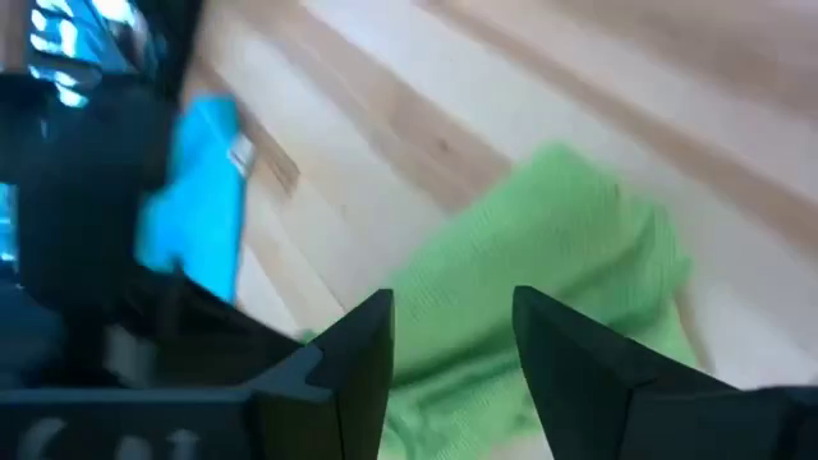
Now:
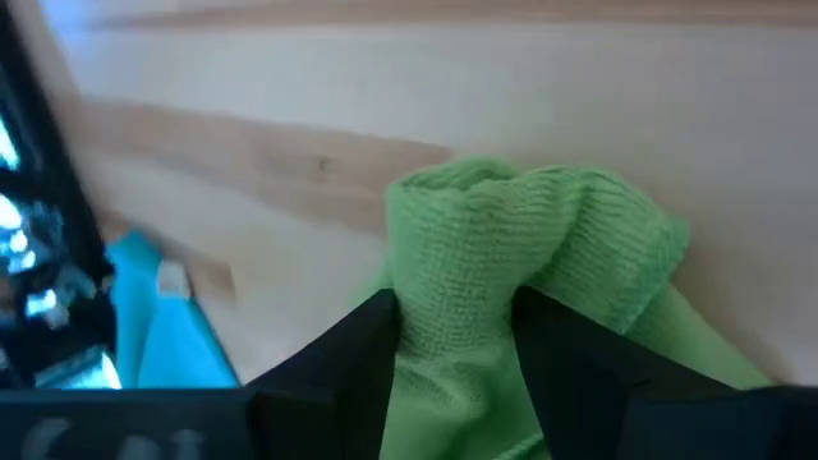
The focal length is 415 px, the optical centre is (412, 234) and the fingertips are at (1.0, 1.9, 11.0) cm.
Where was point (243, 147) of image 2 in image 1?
[385, 98]
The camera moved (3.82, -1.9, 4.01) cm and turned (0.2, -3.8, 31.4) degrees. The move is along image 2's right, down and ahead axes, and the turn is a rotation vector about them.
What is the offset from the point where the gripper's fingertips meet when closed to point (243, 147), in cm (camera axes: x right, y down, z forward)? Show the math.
In image 1: (385, 98)
Lens distortion: small
Corrected for the turn = (385, 98) rotated by (-0.2, 3.8, -31.4) degrees = (345, 127)
Disparity in x = 345 - 243 = 102 px
Pixels from centre = 345 - 412 = -67 px
Depth = (focal length * move right - pixels from centre * move ahead) / disparity = (415 * 3.82 - (-67) * 4.01) / 102 = (1585.3 - (-268.67)) / 102 = 1853.97 / 102 = 18.2 cm
Right of the camera = (x - centre x) * depth / focal length = (243 - 412) * 18.2 / 415 = -7.4 cm
Down from the camera = (y - centre y) * depth / focal length = (147 - 234) * 18.2 / 415 = -3.8 cm
From the fingertips = (right, down, depth) - fingertips = (-7.4, -3.8, 18.2) - (1.0, 1.9, 11.0) = (-8.4, -5.7, 7.2) cm
Between the fingers? no
